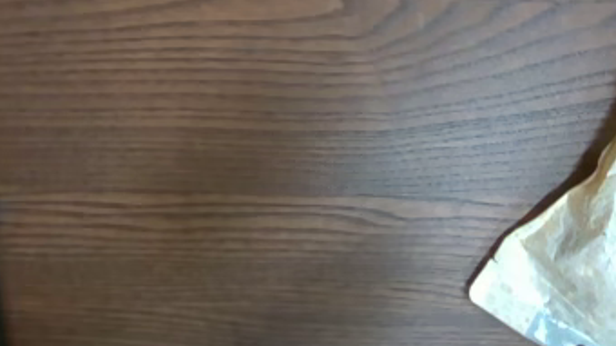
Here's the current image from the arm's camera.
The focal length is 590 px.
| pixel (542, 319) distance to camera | 0.34 meters |
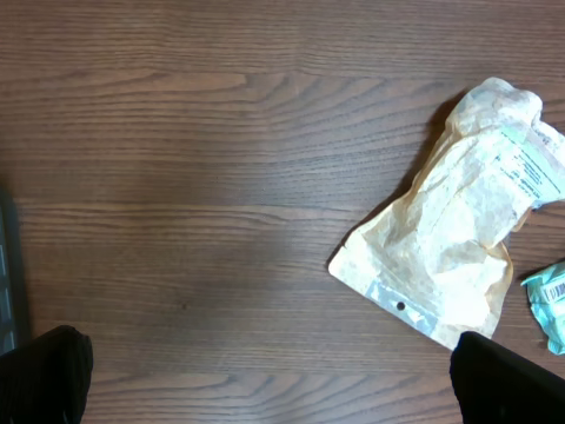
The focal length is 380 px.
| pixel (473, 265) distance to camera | 0.34 meters |
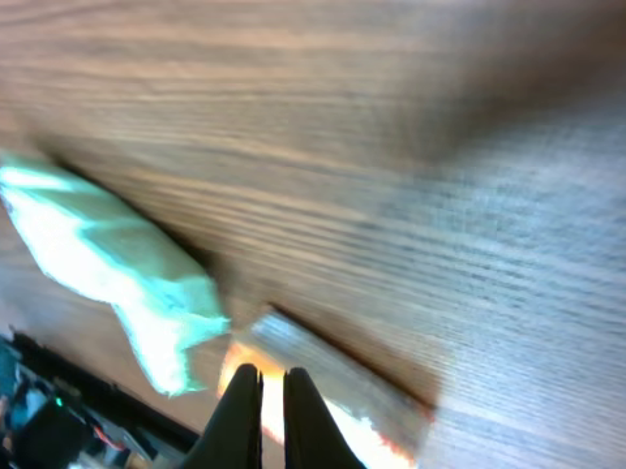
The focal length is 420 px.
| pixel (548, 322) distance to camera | 0.11 meters |
